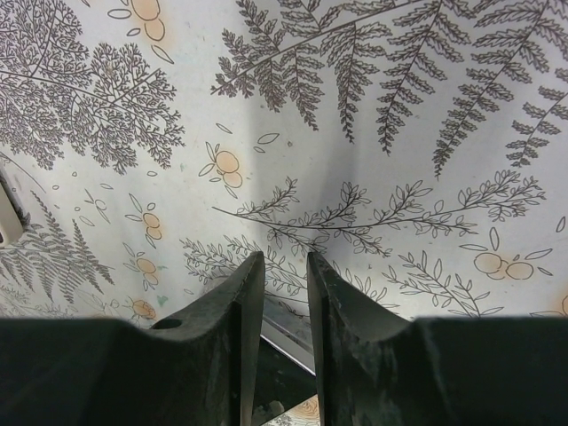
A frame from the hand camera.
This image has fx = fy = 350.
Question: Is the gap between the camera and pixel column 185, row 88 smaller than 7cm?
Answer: Nope

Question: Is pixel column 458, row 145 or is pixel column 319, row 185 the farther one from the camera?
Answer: pixel column 319, row 185

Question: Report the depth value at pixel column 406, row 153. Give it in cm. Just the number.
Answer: 11.4

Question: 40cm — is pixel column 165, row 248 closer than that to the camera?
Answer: Yep

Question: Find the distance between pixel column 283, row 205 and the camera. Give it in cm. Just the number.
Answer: 14.2

